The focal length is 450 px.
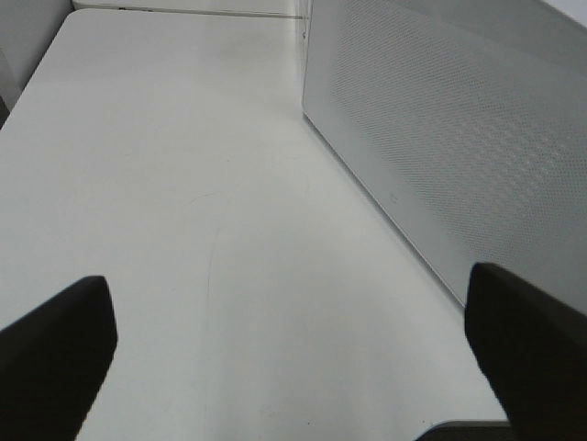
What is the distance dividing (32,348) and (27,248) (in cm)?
36.9

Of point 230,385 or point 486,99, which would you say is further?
point 230,385

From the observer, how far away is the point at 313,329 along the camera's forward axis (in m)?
0.369

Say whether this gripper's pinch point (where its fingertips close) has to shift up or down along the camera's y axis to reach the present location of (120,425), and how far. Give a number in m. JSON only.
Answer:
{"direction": "down", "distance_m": 0.123}

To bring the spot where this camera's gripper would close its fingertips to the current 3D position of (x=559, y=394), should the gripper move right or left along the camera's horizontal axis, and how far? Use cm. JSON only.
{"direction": "right", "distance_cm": 5.0}

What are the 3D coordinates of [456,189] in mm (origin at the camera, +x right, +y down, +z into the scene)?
(125, -8, 346)

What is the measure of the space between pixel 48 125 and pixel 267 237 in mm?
294

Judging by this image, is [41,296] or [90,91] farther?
[90,91]

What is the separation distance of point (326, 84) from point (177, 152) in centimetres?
17.7

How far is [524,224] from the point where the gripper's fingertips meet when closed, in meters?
0.234

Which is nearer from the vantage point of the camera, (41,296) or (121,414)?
(121,414)

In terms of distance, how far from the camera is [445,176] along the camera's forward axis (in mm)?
354

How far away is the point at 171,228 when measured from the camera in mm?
429

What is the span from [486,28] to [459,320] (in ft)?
0.756

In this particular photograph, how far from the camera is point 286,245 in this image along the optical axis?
16.63 inches

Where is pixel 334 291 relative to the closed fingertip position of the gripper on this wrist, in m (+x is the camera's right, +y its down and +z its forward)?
(0.037, 0.047, 0.272)

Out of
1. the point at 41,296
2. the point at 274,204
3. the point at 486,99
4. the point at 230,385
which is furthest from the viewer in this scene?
the point at 274,204

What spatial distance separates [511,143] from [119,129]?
40.9 cm

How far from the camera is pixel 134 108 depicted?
1.786ft

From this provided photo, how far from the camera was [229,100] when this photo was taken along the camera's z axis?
563 millimetres

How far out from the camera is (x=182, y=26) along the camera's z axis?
0.675m

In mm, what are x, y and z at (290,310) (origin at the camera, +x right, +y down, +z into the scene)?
(-1, 92, 379)

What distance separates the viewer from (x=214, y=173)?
0.480m

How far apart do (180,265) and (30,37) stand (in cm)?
41.0

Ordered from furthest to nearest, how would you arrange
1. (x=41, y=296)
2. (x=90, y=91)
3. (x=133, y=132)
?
(x=90, y=91), (x=133, y=132), (x=41, y=296)

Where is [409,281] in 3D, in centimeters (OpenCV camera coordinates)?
(10.5, 7.2, 40.3)

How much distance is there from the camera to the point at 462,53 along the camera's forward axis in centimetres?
30.3
